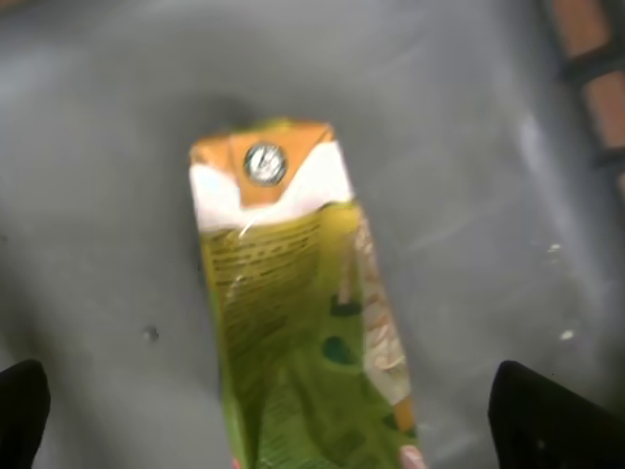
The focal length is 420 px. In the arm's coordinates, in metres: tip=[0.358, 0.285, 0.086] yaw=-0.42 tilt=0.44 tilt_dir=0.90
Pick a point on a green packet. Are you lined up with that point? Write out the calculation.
Green packet: at (317, 383)
Where the gripper would land: (253, 366)
Offset right in the picture: about 0.016 m
Offset up in the picture: about -0.005 m
Picture right, in the arm's axes = (cos(yaw), sin(yaw)) = (cos(-0.42), sin(-0.42)) = (0.913, -0.408)
Picture up, in the arm's axes = (-sin(yaw), cos(yaw)) = (0.408, 0.913)
Move = offset right * picture right + offset up * picture up = 0.016 * (0.913, -0.408) + (-0.005) * (0.408, 0.913) = (0.013, -0.011) m
New position = tip + move = (0.358, 0.285) + (0.013, -0.011) = (0.371, 0.274) m
Length of the move = sqrt(0.013^2 + (-0.011)^2) = 0.017 m
Lined up (within 0.02 m)? 0.017 < 0.02, so yes
